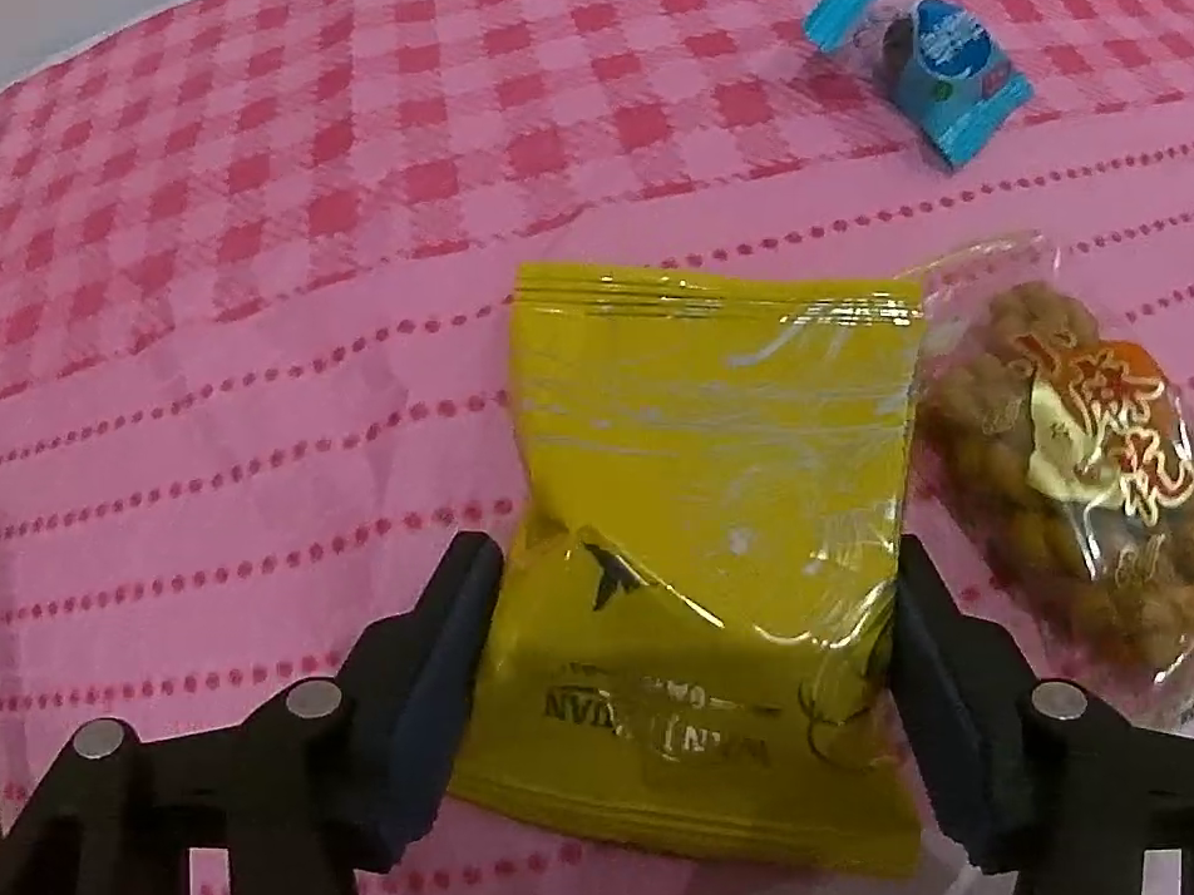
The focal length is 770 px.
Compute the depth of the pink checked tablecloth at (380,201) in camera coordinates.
About 16.9cm
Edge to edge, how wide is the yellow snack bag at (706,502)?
About 5.3cm
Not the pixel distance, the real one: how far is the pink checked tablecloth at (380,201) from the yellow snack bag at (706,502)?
About 11.2cm
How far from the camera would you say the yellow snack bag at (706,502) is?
About 10.4cm
